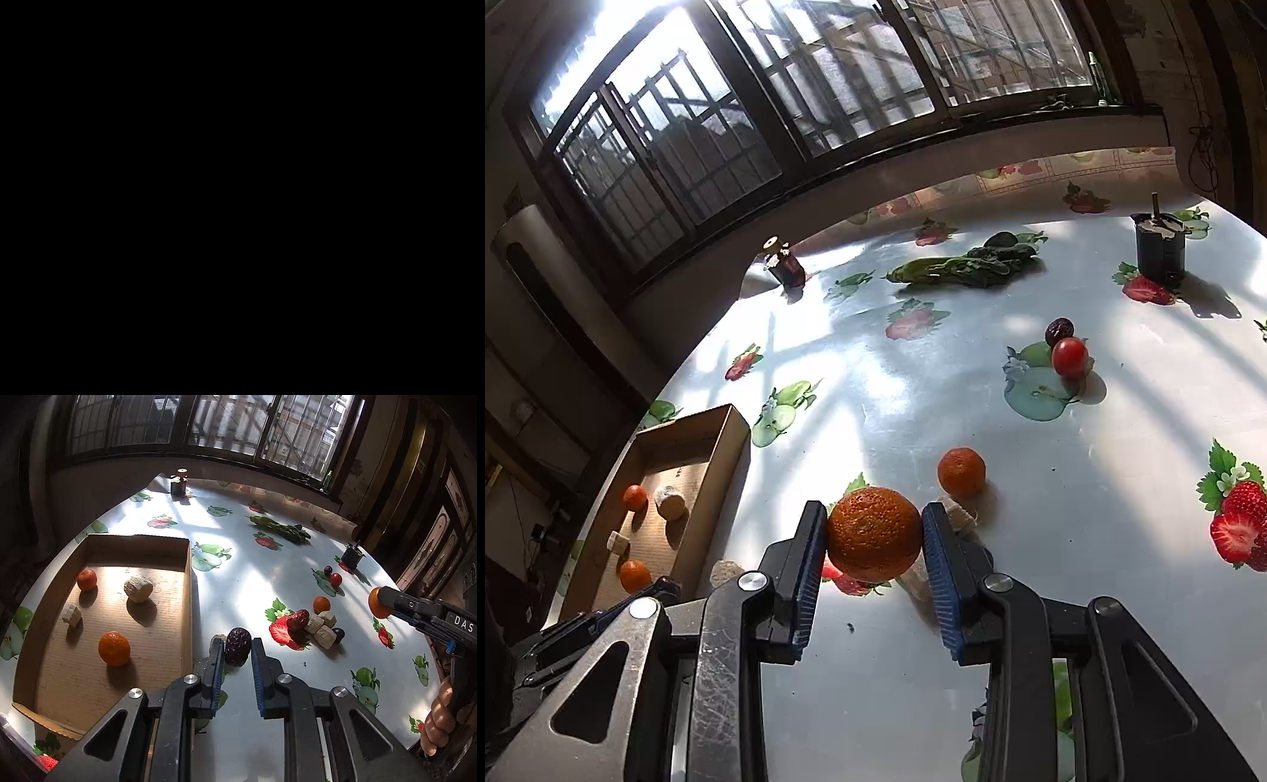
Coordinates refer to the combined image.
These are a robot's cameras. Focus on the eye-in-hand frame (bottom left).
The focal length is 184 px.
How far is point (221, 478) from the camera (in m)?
1.086
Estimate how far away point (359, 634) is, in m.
0.289
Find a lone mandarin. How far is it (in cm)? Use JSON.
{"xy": [321, 604], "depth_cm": 28.6}
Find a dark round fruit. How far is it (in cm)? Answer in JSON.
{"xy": [338, 632], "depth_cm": 25.0}
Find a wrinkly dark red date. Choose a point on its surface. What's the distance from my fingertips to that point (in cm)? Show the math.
Where the fingertips would meet: at (237, 642), depth: about 13.1 cm
Wrinkly dark red date: at (237, 647), depth: about 11.5 cm
Ahead = object depth - fingertip depth = 11.5 - 13.1 = -1.6 cm
Right of the fingertips: about 0.0 cm
Down from the fingertips: about -0.2 cm
Straight-line distance = sqrt(ahead^2 + right^2 + down^2) = sqrt((-1.6)^2 + 0.0^2 + (-0.2)^2) = 1.6 cm
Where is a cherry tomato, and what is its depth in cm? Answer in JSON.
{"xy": [336, 580], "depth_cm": 36.8}
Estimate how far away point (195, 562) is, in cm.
31.3
